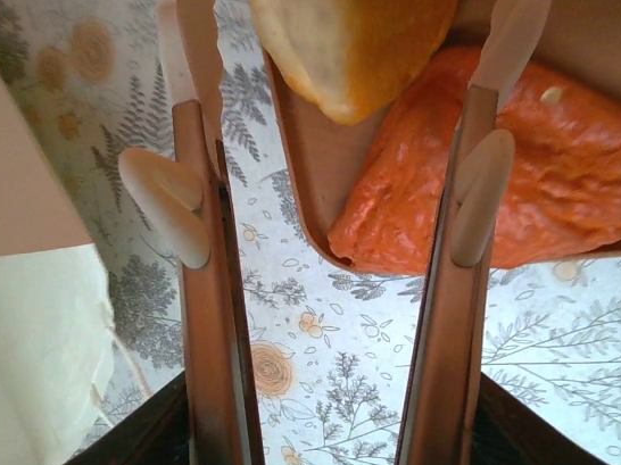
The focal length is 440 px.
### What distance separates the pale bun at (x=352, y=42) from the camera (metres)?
Approximately 0.165 m.

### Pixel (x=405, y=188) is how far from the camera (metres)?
Approximately 0.184 m.

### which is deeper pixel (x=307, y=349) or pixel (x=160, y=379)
Pixel (x=160, y=379).

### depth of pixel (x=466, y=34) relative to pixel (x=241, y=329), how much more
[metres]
Approximately 0.111 m.

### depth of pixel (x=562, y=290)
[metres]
Approximately 0.206 m.

